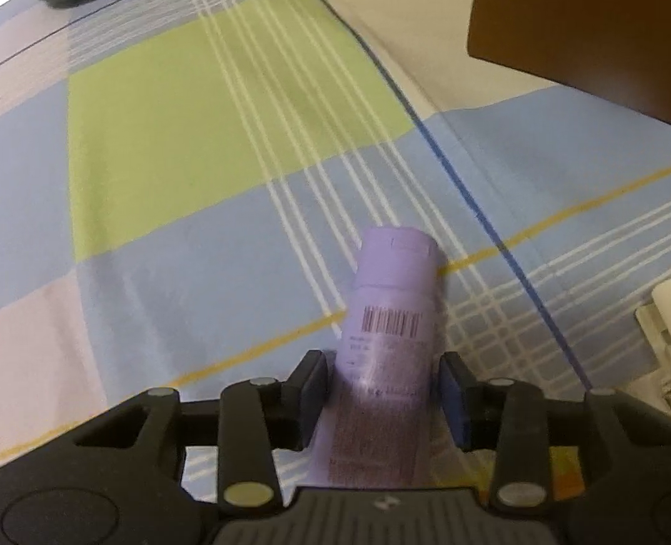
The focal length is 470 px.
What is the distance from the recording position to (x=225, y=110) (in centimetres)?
22.3

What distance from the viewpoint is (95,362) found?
6.95 inches

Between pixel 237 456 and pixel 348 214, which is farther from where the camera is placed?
pixel 348 214

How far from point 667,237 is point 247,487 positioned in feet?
0.67

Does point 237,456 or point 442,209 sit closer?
point 237,456

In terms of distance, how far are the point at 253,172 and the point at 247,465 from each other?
6.18 inches

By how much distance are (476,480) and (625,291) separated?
99mm

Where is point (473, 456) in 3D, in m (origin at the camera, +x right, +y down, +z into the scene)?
(0.047, 0.066, 0.152)

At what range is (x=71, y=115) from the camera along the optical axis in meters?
0.23

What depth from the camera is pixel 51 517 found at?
0.05 m

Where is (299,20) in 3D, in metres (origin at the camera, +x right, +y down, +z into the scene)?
(-0.025, -0.147, 0.247)

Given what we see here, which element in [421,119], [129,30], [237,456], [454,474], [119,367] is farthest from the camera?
[129,30]

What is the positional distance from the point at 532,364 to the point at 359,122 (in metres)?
0.13

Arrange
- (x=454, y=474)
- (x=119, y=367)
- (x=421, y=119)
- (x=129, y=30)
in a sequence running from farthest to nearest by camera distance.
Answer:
(x=129, y=30) > (x=421, y=119) > (x=119, y=367) > (x=454, y=474)

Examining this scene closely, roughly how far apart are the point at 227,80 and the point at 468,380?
0.647 ft

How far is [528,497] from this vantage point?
2.27 inches

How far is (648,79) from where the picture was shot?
0.590 ft

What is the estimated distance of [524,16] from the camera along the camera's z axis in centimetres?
18.5

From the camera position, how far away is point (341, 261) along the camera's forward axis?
7.35 inches

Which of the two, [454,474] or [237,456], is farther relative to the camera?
[454,474]

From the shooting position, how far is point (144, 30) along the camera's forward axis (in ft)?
0.85

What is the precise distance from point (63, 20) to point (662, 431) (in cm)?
41.4

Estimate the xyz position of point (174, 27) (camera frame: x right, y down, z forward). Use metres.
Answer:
(-0.107, -0.153, 0.257)
